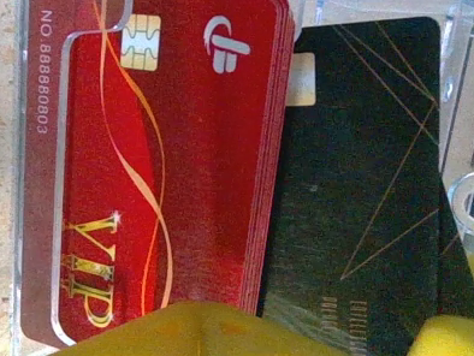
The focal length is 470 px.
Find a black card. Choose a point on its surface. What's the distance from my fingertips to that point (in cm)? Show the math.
Where the fingertips would meet: at (198, 325), depth ≈ 9.3 cm
Black card: at (351, 267), depth ≈ 9.2 cm
Ahead = object depth - fingertip depth = 9.2 - 9.3 = -0.1 cm
Right of the fingertips ≈ 3.0 cm
Down from the fingertips ≈ -1.2 cm
Straight-line distance = sqrt(ahead^2 + right^2 + down^2) = sqrt((-0.1)^2 + 3.0^2 + (-1.2)^2) = 3.2 cm
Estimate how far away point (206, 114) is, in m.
0.09
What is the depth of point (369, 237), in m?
0.09
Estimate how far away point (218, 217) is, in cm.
9.6
